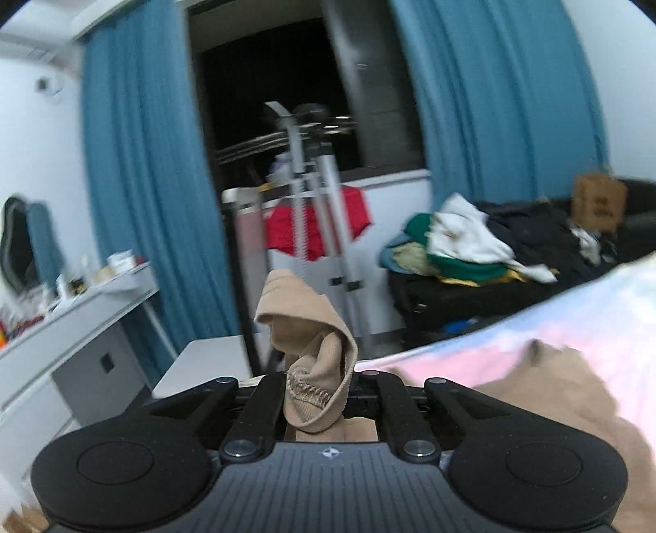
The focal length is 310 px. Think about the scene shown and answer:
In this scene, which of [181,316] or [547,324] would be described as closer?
[547,324]

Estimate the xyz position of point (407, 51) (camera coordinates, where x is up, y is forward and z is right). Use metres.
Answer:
(1.127, 1.112, 0.359)

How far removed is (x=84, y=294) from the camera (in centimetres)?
90.3

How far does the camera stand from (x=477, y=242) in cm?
92.5

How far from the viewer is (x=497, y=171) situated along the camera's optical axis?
1.289 m

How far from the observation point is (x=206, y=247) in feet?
4.730

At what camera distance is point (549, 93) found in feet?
3.650

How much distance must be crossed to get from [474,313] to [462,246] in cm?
22.3

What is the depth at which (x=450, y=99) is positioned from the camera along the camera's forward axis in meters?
1.166

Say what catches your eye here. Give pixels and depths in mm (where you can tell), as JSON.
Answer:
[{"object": "tan shirt", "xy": [311, 361]}, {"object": "white desk", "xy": [74, 320], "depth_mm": 815}, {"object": "blue curtains", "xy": [143, 163], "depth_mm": 1295}]

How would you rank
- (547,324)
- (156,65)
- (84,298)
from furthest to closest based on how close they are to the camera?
1. (156,65)
2. (84,298)
3. (547,324)

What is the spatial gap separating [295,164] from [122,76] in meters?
1.411

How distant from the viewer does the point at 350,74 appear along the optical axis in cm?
132.3

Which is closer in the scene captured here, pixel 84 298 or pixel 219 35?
pixel 84 298

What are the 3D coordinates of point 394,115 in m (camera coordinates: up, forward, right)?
(0.905, 1.411, 0.326)

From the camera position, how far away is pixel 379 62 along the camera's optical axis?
130.7 centimetres

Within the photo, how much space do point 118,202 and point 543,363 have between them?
6.153 ft

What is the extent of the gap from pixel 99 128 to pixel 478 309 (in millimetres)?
2120
